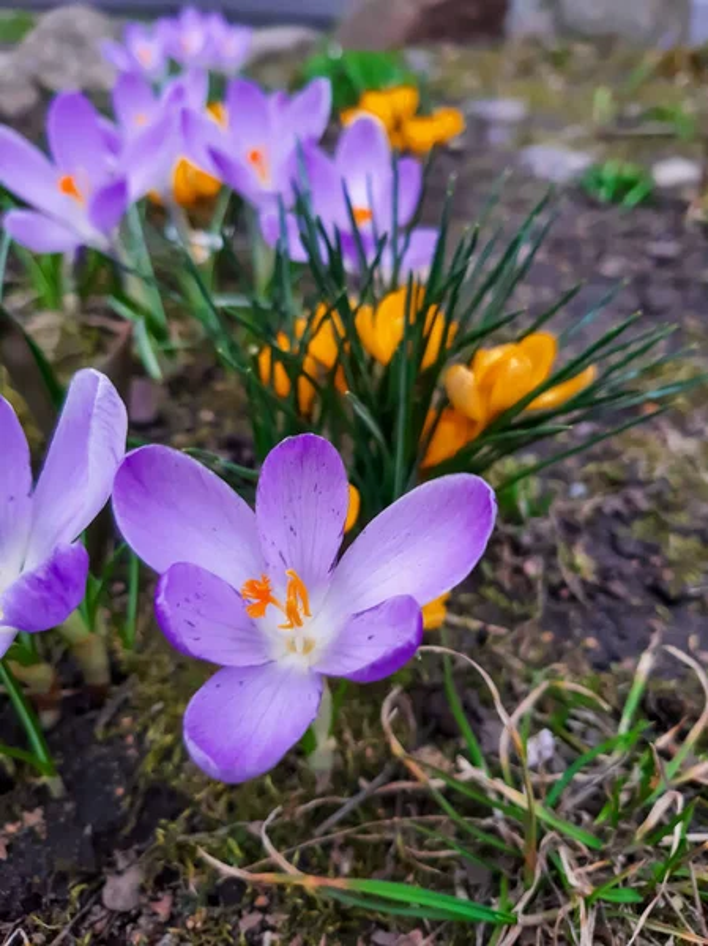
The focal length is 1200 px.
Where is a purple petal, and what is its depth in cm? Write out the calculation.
Position in the image: (78, 464)
Edge pixels: (33, 566), (106, 377)
Apparent size = √((106 − 33)² + (566 − 377)²) = 203 px
True size ≈ 4.1 cm
Depth = focal length × true size ÷ apparent size = 1200 × 4.1 ÷ 203 = 24.2 cm
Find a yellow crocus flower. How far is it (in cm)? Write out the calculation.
Position in the image: (499, 390)
Edge pixels: (423, 462), (557, 352)
Apparent size = √((557 − 423)² + (462 − 352)²) = 173 px
True size ≈ 4.2 cm
Depth = focal length × true size ÷ apparent size = 1200 × 4.2 ÷ 173 = 29.1 cm
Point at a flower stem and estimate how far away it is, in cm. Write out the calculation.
Position in the image: (322, 741)
Edge pixels: (319, 790), (325, 681)
Apparent size = √((325 − 319)² + (790 − 681)²) = 109 px
True size ≈ 2.6 cm
Depth = focal length × true size ÷ apparent size = 1200 × 2.6 ÷ 109 = 28.6 cm
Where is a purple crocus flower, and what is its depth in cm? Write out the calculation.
Position in the image: (287, 585)
Edge pixels: (161, 626), (492, 516)
Apparent size = √((492 − 161)² + (626 − 516)²) = 349 px
True size ≈ 7.0 cm
Depth = focal length × true size ÷ apparent size = 1200 × 7.0 ÷ 349 = 24.1 cm
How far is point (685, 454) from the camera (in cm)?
41.8
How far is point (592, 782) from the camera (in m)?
0.292
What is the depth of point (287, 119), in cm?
39.7
